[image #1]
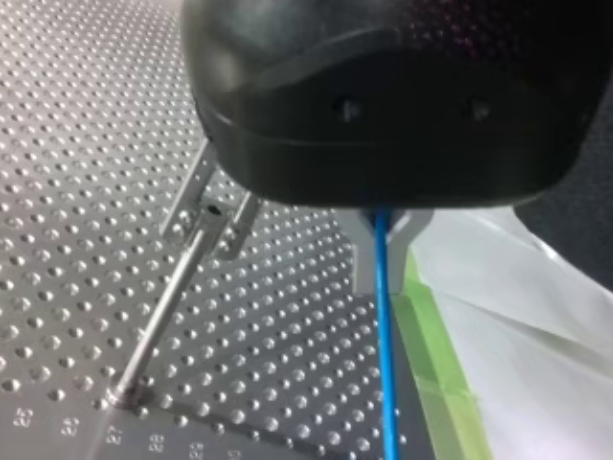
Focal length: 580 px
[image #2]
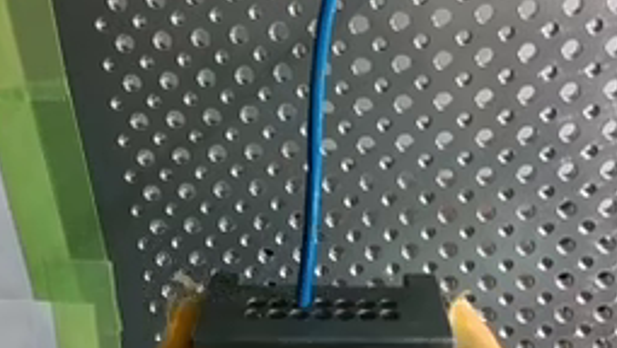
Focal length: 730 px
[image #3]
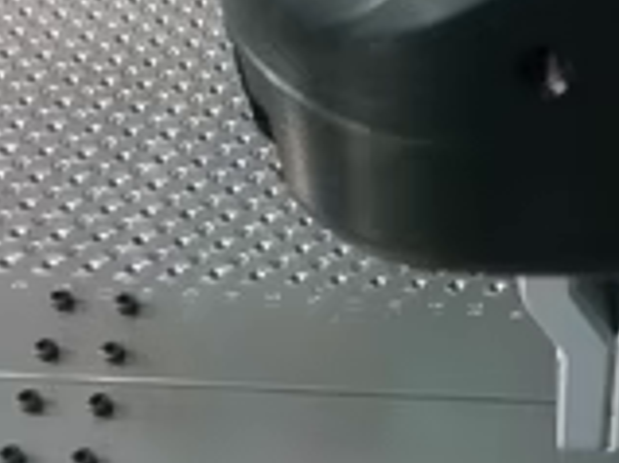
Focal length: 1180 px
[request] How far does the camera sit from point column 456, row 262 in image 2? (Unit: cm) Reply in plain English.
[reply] Point column 456, row 262 in image 2 sits 39.0 centimetres from the camera.
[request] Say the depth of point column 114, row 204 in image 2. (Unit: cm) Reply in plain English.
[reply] From where the picture was taken, point column 114, row 204 in image 2 is about 40.6 centimetres away.
